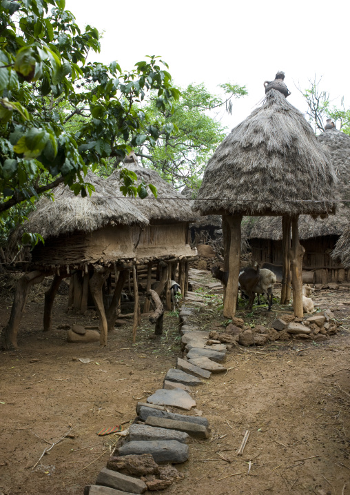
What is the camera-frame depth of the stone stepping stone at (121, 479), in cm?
281.4
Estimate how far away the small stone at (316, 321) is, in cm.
741.8
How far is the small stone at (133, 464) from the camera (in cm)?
300.2
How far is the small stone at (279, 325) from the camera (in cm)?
731.2
